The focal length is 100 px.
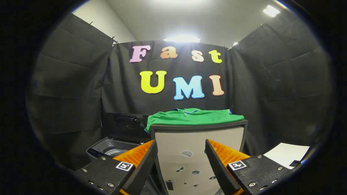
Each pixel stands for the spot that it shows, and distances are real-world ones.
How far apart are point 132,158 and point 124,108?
1113 mm

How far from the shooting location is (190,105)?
45.07 inches

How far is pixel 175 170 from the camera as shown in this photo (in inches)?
14.62

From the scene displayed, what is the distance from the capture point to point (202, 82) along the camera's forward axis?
1176mm

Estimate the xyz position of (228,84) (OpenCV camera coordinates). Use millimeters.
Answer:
(685, -187, 1160)

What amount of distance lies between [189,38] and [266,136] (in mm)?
3136

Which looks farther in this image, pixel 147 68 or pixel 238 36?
pixel 238 36

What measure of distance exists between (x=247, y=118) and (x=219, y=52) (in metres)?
1.119

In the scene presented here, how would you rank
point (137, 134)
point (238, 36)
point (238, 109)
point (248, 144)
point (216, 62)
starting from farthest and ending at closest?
point (238, 36), point (216, 62), point (238, 109), point (248, 144), point (137, 134)

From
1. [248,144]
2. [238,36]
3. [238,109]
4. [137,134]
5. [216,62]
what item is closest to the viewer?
[137,134]

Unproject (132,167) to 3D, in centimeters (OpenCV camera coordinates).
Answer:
(-4.0, 7.3, 6.8)

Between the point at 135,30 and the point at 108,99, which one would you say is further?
the point at 135,30

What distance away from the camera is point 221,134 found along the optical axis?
1.102 feet

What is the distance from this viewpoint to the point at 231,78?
115.6 cm

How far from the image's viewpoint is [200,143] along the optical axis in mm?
351

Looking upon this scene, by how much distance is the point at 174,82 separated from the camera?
3.995ft

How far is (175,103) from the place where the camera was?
116.4 centimetres

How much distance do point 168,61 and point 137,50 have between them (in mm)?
501

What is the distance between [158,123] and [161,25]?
9.303 ft

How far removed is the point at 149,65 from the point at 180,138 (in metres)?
1.157

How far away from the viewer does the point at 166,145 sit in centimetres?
36.1

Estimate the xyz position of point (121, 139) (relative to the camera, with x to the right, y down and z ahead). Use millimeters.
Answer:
(-382, 344, 622)

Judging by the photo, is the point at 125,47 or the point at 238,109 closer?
the point at 238,109
